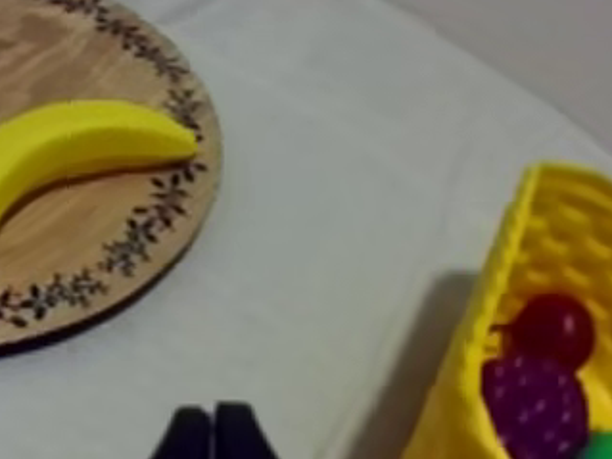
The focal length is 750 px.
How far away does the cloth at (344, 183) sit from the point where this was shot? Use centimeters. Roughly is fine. 45 cm
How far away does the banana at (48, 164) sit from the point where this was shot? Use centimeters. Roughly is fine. 33 cm
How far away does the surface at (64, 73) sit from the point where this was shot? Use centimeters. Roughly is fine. 41 cm
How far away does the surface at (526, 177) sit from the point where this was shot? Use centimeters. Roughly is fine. 33 cm
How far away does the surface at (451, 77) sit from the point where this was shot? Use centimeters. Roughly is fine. 60 cm
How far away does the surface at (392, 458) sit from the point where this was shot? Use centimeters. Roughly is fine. 33 cm
